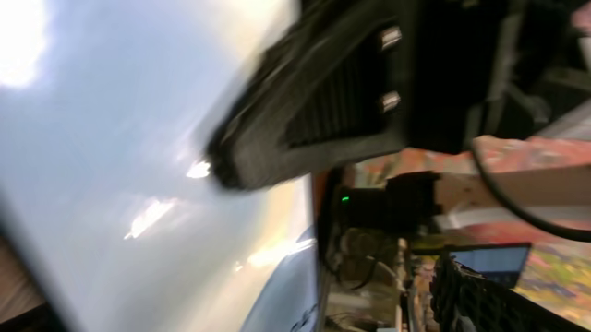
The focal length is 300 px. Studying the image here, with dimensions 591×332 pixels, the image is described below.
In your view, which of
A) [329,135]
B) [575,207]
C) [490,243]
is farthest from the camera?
[490,243]

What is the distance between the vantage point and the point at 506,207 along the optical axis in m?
0.337

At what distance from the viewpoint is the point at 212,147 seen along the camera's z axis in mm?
69

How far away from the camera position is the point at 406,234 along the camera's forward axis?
0.403 meters

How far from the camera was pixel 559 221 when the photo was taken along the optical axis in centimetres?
31.5

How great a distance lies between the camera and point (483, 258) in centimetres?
147.6

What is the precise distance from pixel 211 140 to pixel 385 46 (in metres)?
0.056

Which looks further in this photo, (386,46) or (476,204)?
(476,204)

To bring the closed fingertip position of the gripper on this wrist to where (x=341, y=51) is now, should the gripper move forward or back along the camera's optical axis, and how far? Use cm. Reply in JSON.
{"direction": "back", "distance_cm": 1.8}

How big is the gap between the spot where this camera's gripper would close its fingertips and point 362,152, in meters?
0.044

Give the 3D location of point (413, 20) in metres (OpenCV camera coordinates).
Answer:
(0.034, -0.043, 0.088)

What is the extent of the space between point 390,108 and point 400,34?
22 millimetres

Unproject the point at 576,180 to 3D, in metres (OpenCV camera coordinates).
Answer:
(0.294, 0.014, 0.312)

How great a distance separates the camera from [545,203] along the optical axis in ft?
1.049

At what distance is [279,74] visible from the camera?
7.2 centimetres

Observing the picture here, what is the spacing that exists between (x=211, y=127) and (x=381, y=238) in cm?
41.1

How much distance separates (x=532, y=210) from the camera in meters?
0.325

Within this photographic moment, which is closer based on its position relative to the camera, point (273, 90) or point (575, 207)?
point (273, 90)

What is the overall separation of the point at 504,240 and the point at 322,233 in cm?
137.7

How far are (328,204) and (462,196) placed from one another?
0.177 m

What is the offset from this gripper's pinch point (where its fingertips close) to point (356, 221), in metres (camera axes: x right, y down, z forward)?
(0.090, 0.048, 0.348)

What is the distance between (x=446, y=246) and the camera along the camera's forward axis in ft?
4.973

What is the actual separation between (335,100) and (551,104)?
6.65 inches

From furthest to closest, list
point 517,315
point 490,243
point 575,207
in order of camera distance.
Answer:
point 490,243 > point 575,207 > point 517,315

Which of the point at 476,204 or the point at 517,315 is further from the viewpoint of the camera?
the point at 476,204

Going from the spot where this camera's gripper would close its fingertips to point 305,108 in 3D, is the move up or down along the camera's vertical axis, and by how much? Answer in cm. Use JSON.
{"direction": "up", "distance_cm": 4.9}

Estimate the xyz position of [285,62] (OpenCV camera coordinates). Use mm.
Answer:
(-3, -25, 72)
